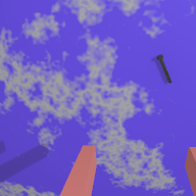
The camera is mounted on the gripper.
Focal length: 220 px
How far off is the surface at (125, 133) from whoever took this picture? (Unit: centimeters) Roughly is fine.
The camera is separated from the surface at (125, 133) by 27 cm.
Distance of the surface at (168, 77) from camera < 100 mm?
no
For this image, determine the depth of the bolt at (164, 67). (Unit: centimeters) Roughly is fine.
Measured from the camera, the bolt at (164, 67) is 22 cm away.
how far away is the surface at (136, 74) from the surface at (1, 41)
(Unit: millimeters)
The Euclidean distance from the surface at (1, 41) to the surface at (136, 74) measures 160 mm.
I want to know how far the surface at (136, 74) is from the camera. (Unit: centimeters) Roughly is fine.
The camera is separated from the surface at (136, 74) by 24 cm.
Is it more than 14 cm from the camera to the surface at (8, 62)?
yes
